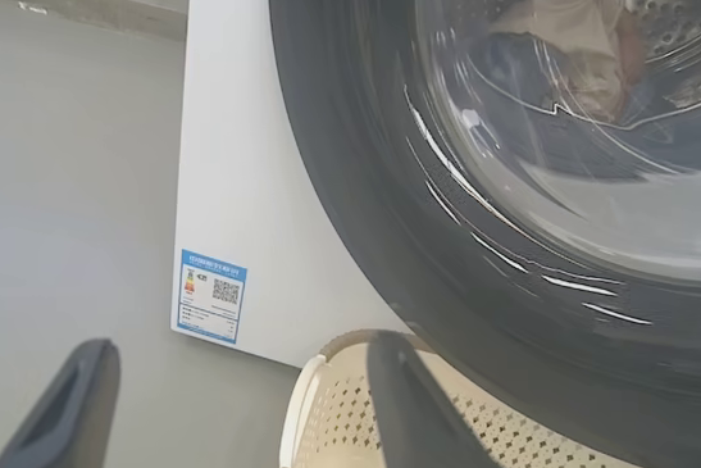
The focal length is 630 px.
### Pushing the washing machine at (635,98) from its left side in the image, would it travel toward the middle or the edge of the photo?
the edge

### Which way, right or left, should the washing machine at (635,98) be pushed, as seen from the camera, to bring it to the middle of the picture?
left

